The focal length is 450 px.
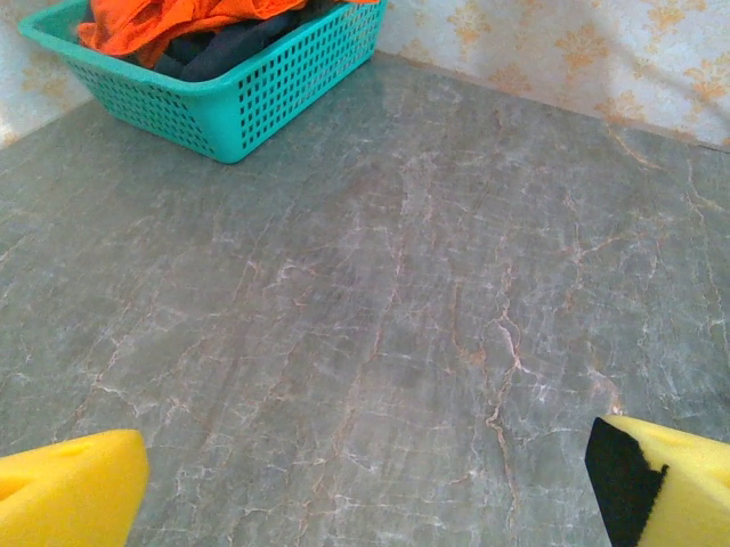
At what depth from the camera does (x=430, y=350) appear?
317mm

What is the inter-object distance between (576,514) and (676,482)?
0.727 feet

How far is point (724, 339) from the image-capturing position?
31.8 centimetres

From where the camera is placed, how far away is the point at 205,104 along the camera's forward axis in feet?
1.19

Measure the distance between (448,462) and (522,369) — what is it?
8.4 cm

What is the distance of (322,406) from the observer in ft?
0.96

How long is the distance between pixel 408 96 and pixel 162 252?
33.1cm

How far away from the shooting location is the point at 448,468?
0.27 meters

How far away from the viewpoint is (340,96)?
53.1 centimetres

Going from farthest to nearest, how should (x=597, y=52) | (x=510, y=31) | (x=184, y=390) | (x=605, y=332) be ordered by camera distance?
1. (x=510, y=31)
2. (x=597, y=52)
3. (x=605, y=332)
4. (x=184, y=390)

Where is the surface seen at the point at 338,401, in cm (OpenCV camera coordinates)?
(-1.4, 8.3, 29.4)

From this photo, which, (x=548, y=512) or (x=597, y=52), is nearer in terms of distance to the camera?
(x=548, y=512)

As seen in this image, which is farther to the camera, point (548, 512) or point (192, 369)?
point (192, 369)

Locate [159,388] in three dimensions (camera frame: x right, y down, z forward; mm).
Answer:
(-136, 77, 303)

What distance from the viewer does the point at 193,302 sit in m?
0.35

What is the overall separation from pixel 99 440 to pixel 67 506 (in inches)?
0.53

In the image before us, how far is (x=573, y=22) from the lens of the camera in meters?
0.51

